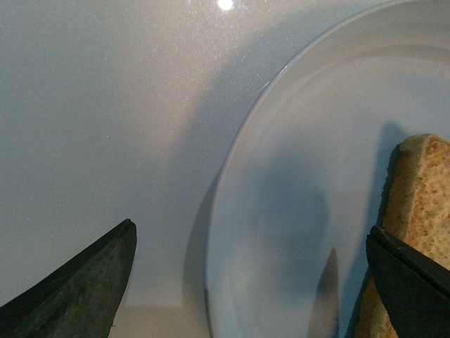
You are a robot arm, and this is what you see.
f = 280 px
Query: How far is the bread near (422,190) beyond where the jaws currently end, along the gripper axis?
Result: about 1.3 centimeters
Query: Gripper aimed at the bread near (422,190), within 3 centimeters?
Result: no
